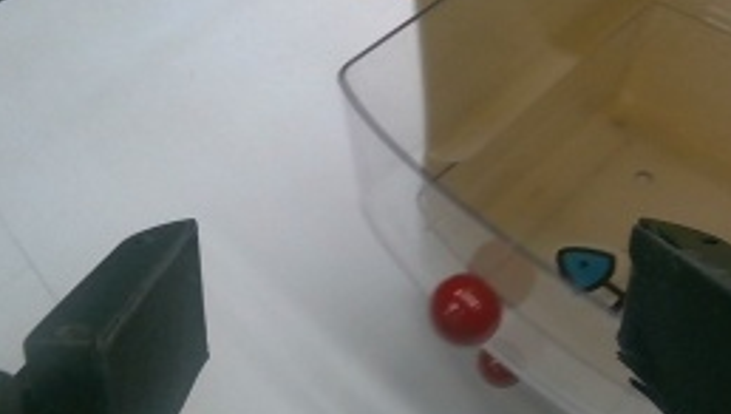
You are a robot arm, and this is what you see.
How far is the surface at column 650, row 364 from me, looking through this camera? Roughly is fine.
around 94 mm
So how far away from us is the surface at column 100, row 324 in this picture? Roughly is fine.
around 69 mm
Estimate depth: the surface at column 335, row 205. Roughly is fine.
around 336 mm
